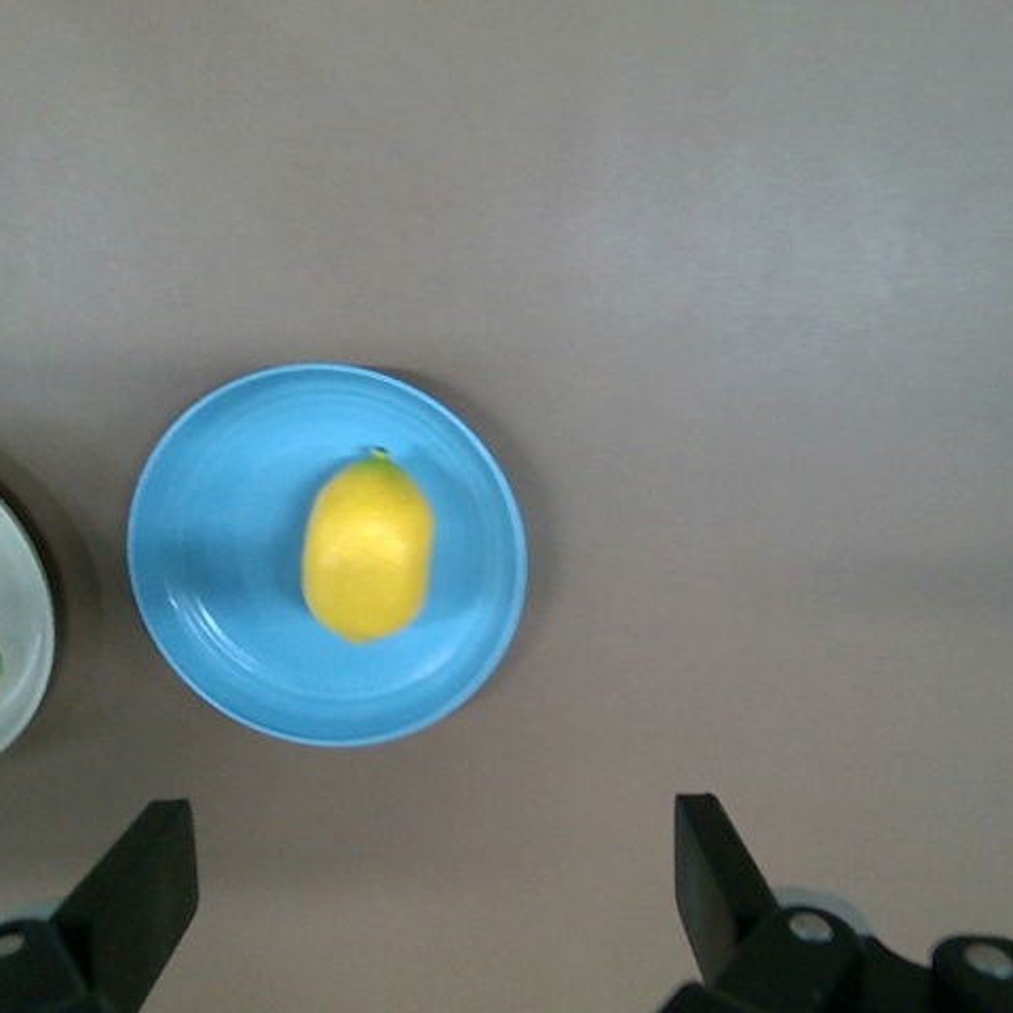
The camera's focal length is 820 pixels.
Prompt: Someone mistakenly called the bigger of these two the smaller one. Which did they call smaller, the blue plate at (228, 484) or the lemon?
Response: The blue plate.

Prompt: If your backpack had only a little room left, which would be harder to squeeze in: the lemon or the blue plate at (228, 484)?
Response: The blue plate.

